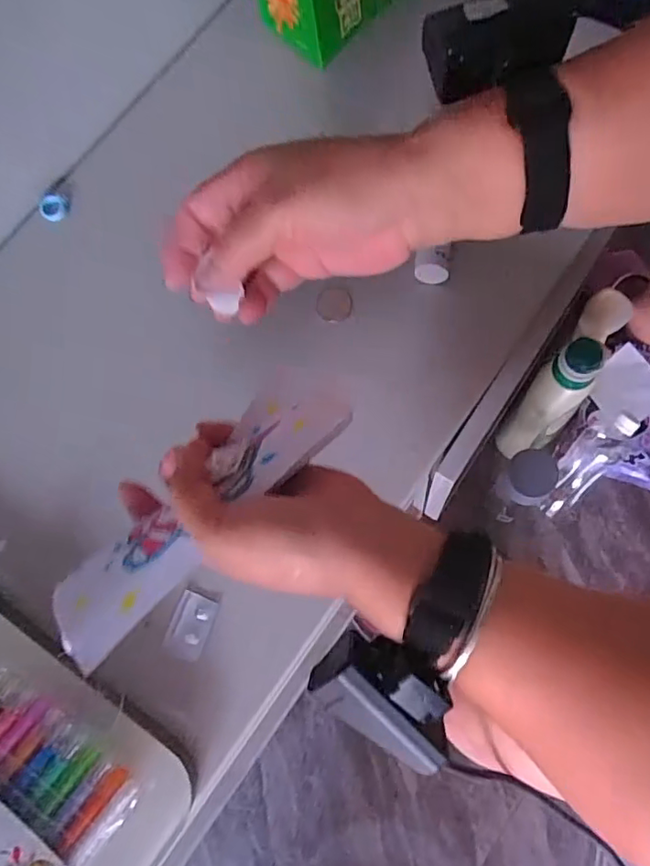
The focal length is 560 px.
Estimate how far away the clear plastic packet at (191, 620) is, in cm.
33.8
